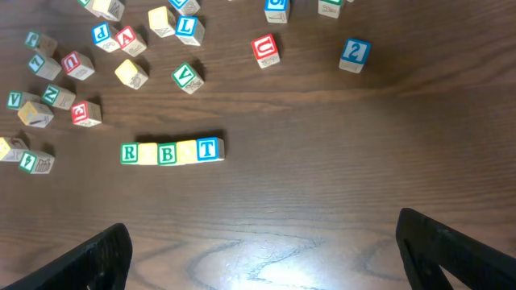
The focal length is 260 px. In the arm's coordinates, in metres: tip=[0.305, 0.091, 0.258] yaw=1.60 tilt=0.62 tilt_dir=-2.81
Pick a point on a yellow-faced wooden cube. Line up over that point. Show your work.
Yellow-faced wooden cube: pixel (147, 148)
Going straight down, the gripper lands at: (297, 201)
Offset right in the picture: about -0.209 m
Offset up in the picture: about 0.071 m
Picture right, in the arm's axes = (cos(yaw), sin(yaw)) = (cos(1.60), sin(1.60)) = (-0.029, 1.000)
Picture up, in the arm's axes = (-sin(yaw), cos(yaw)) = (-1.000, -0.029)
Move = offset right * picture right + offset up * picture up = -0.209 * (-0.029, 1.000) + 0.071 * (-1.000, -0.029) = (-0.065, -0.211) m
Target = tip + move = (0.305, 0.091) + (-0.065, -0.211) = (0.240, -0.120) m
Length of the move = sqrt((-0.065)^2 + (-0.211)^2) = 0.221 m
Lined up to begin with (within 0.02 m)? 0.221 >= 0.02, so no
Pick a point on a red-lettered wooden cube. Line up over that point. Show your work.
Red-lettered wooden cube: pixel (86, 117)
Going straight down, the gripper lands at: (297, 201)
Offset right in the picture: about -0.319 m
Offset up in the picture: about 0.122 m
Picture right, in the arm's axes = (cos(yaw), sin(yaw)) = (cos(1.60), sin(1.60)) = (-0.029, 1.000)
Picture up, in the arm's axes = (-sin(yaw), cos(yaw)) = (-1.000, -0.029)
Move = offset right * picture right + offset up * picture up = -0.319 * (-0.029, 1.000) + 0.122 * (-1.000, -0.029) = (-0.113, -0.323) m
Target = tip + move = (0.305, 0.091) + (-0.113, -0.323) = (0.192, -0.232) m
Length of the move = sqrt((-0.113)^2 + (-0.323)^2) = 0.342 m
Lined up to begin with (within 0.02 m)? 0.342 >= 0.02, so no
